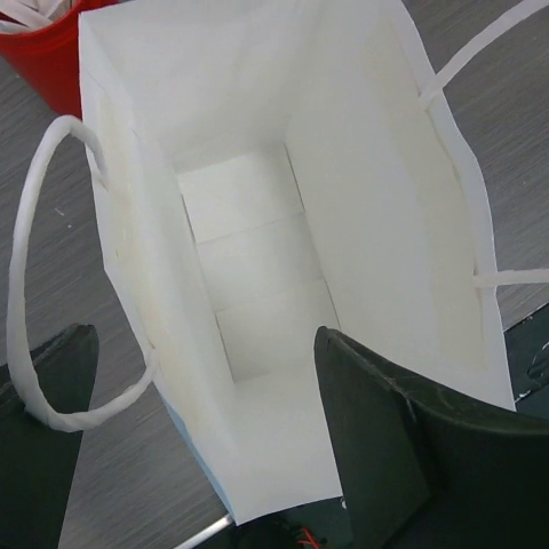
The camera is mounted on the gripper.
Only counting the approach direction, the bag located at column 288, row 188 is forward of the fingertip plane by 261 mm.
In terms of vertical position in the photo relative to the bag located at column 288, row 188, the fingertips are further down.
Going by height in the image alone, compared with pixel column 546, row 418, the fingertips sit higher.
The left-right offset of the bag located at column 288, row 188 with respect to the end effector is 77 mm right.
